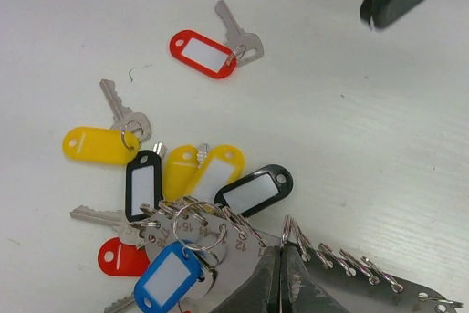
**If the wrist camera were aimed at the yellow tag at (95, 144), which way should it pan to aim at the yellow-tagged key at (221, 169), right or left?**
right

**In top-left-origin pixel coordinates, is the y of the yellow-tagged key at (221, 169) minus the y of the blue-tagged key at (168, 278) positive or negative?**
negative

**If the yellow tag at (95, 144) and the red-tagged key at (192, 48) were both pushed rightward across the camera's view, which of the yellow tag at (95, 144) or the red-tagged key at (192, 48) would be in the lead?**
the red-tagged key

